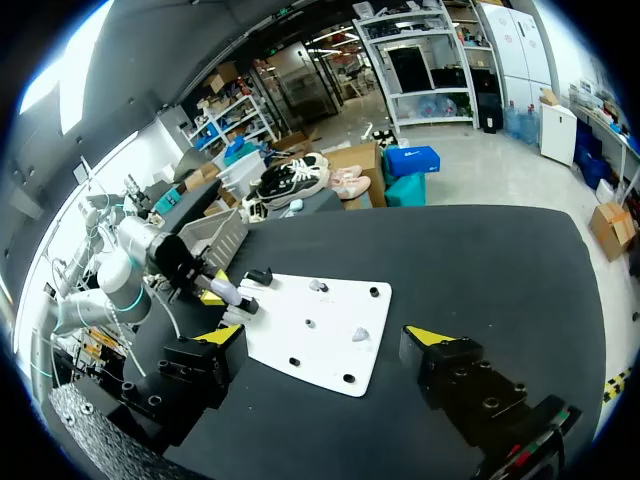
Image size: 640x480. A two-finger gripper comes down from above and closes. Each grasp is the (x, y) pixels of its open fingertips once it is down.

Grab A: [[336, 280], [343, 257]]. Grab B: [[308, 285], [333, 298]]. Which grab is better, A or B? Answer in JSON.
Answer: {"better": "B", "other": "misses"}

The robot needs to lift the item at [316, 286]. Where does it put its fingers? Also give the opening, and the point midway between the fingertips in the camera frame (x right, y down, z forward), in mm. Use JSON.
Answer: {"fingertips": [[305, 302], [337, 277]], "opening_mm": 61, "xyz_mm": [-4, 59, 315]}

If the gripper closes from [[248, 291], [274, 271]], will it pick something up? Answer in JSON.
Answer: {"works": false, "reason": "blocked"}

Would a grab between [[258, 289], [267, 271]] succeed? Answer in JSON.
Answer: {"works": true}

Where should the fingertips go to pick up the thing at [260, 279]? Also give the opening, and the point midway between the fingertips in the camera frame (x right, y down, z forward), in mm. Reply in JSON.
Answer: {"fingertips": [[253, 289], [262, 270]], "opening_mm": 45, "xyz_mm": [-128, 56, 392]}

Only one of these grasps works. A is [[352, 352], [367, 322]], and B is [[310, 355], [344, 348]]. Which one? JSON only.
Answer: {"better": "A", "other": "misses"}

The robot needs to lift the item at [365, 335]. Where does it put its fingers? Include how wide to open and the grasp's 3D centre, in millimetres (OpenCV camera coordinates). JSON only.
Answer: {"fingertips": [[353, 330], [371, 345]], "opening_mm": 33, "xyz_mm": [47, 108, 243]}

